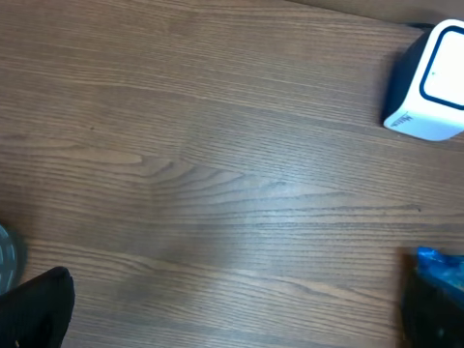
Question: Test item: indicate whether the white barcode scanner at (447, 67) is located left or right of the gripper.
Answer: My answer: right.

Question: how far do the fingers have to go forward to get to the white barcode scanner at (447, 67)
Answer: About 31.0 centimeters, forward only.

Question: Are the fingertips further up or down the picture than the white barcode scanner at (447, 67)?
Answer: In the picture, the fingertips appear further down.

